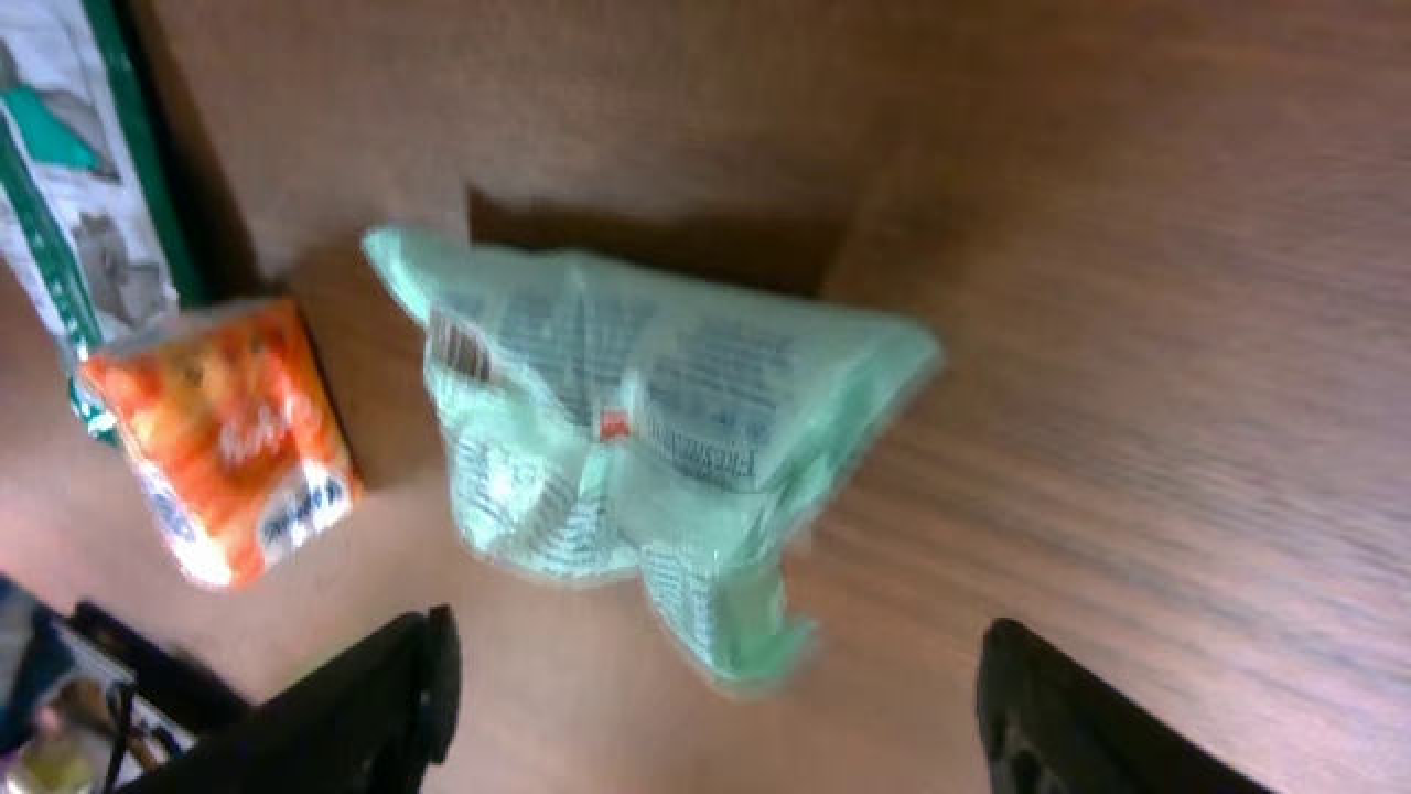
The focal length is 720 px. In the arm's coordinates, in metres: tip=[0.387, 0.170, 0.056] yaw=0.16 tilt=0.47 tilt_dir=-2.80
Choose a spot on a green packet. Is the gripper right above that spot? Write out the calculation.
Green packet: pixel (664, 404)
Going straight down, the gripper lands at: (769, 545)
Offset right in the image ≈ -0.021 m
Offset up in the image ≈ 0.019 m
Image right, in the arm's axes = (cos(yaw), sin(yaw)) = (cos(0.16), sin(0.16)) = (0.987, 0.159)
Image up, in the arm's axes = (-sin(yaw), cos(yaw)) = (-0.159, 0.987)
Move = offset right · image right + offset up · image up = -0.021 · (0.987, 0.159) + 0.019 · (-0.159, 0.987) = (-0.024, 0.015) m
New position = tip + move = (0.387, 0.170) + (-0.024, 0.015) = (0.363, 0.185) m
Distance to move = √((-0.024)² + 0.015²) = 0.028 m
Lined up (within 0.02 m)? 0.028 ≥ 0.02, so no
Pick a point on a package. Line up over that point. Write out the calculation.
Package: pixel (208, 384)
Going straight down, the gripper lands at: (769, 545)
Offset right in the image ≈ -0.161 m
Offset up in the image ≈ -0.013 m (measured in the arm's xy plane; from this camera angle, the point appears above the landing spot)
Image right, in the arm's axes = (cos(yaw), sin(yaw)) = (cos(0.16), sin(0.16)) = (0.987, 0.159)
Image up, in the arm's axes = (-sin(yaw), cos(yaw)) = (-0.159, 0.987)
Move = offset right · image right + offset up · image up = -0.161 · (0.987, 0.159) + (-0.013) · (-0.159, 0.987) = (-0.157, -0.038) m
New position = tip + move = (0.387, 0.170) + (-0.157, -0.038) = (0.230, 0.132) m
Distance to move = √((-0.157)² + (-0.038)²) = 0.162 m
Lined up to begin with (within 0.02 m)? 0.162 ≥ 0.02, so no
